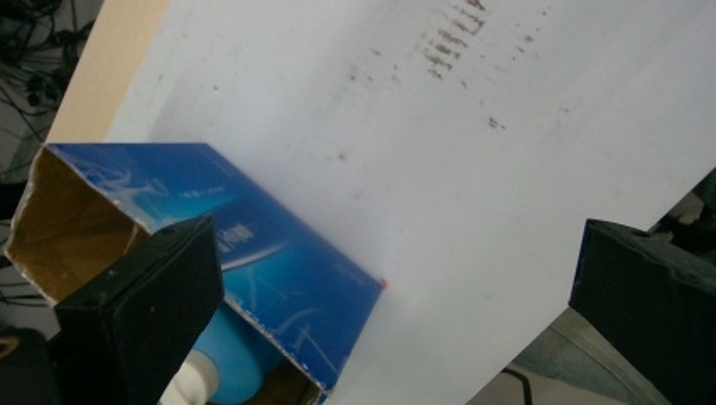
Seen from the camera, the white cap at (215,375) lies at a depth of 0.219 metres.
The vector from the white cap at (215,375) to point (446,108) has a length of 0.280 metres.
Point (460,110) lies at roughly 0.335 metres from the camera.
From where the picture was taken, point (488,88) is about 0.327 metres away.
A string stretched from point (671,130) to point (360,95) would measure 0.266 metres.
